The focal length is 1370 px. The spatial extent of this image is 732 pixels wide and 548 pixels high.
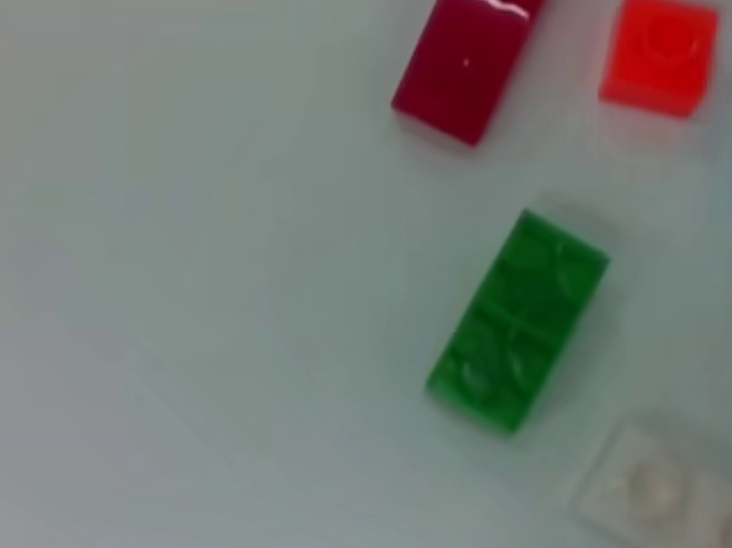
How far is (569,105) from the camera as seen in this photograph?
230 mm

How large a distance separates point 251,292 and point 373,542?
44mm

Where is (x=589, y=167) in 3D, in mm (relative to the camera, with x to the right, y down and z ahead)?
(37, -18, 228)

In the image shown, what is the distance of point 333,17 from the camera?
23.2 centimetres

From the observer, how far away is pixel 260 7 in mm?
232

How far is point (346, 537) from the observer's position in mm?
215

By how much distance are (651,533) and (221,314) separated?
76 mm

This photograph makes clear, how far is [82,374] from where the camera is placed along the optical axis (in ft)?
0.72

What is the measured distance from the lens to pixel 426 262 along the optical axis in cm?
22.4

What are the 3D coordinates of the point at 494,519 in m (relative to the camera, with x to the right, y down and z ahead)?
(0.020, 0.039, 0.217)

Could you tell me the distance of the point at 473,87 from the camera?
8.80 inches

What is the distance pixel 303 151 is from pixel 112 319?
0.04 metres

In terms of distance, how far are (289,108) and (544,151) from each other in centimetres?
4.3

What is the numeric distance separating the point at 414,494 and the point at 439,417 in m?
0.01

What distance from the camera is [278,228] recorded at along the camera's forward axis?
22.5 cm

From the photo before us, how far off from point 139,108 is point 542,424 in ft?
0.27

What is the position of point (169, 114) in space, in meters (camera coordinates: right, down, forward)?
(-0.032, -0.026, 0.228)

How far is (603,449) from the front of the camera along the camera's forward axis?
0.22 meters
